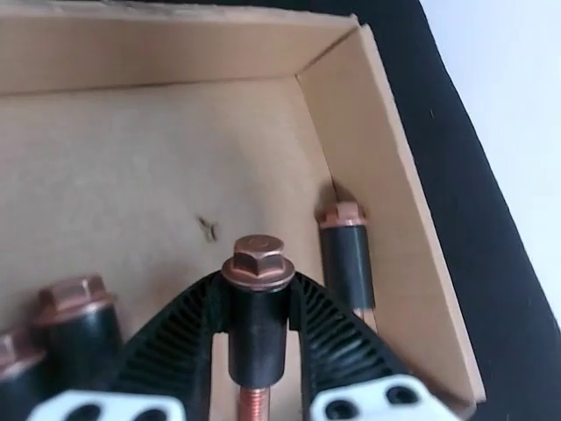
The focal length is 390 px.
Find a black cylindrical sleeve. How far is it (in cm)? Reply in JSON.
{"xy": [257, 328], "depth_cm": 11.3}
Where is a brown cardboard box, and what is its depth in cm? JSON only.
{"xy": [377, 174], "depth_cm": 16.6}
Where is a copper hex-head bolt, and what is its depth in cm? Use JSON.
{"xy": [257, 261], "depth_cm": 11.0}
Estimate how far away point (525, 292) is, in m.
0.257
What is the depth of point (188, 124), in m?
0.151
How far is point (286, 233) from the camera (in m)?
0.168
